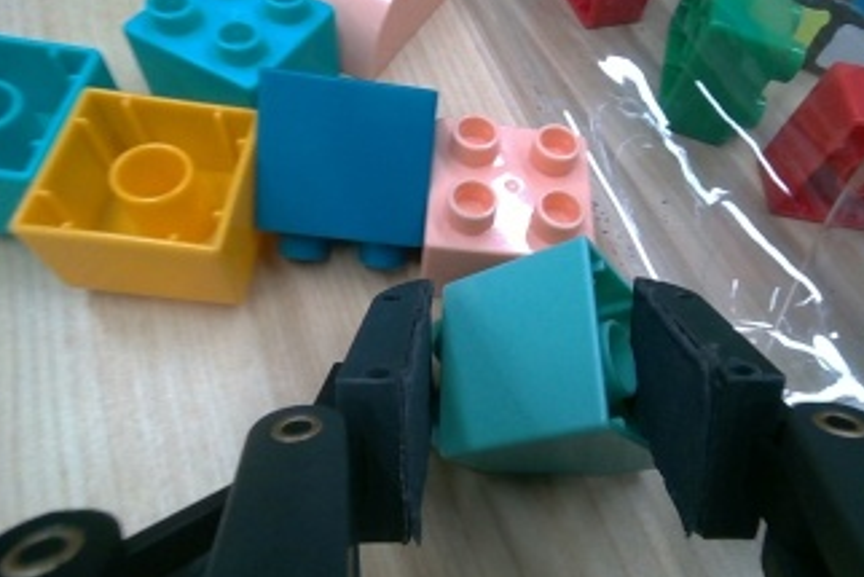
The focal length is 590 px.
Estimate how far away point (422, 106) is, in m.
0.103
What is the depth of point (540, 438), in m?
0.076
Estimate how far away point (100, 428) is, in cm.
9.9
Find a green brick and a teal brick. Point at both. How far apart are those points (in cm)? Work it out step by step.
Green brick: pixel (725, 44), depth: about 13.1 cm
Teal brick: pixel (527, 358), depth: about 8.0 cm
Gap in the image plane: about 8.1 cm
Depth gap = 13.1 - 8.0 = 5.1 cm
Straight-line distance = sqrt(gap in the image plane^2 + depth gap^2) = sqrt(8.1^2 + 5.1^2) = 9.6 cm
